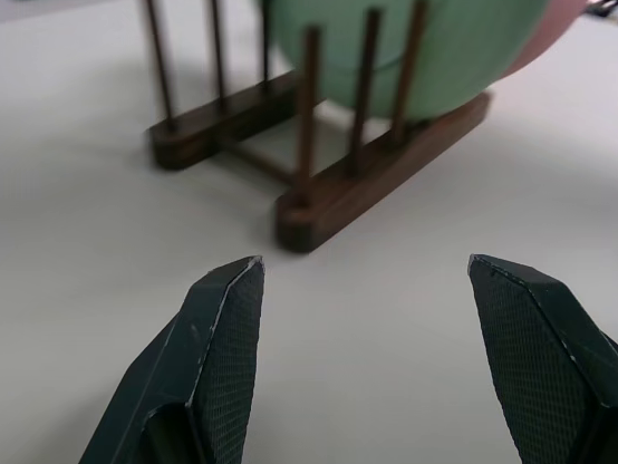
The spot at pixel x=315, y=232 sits 8.0 in from the camera.
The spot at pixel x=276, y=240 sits 8.3 in from the camera.
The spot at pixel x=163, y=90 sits 9.1 in from the camera.
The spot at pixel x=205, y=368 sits 2.6 in from the camera.
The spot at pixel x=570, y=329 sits 2.6 in from the camera.
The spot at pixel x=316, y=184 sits 8.5 in from the camera.
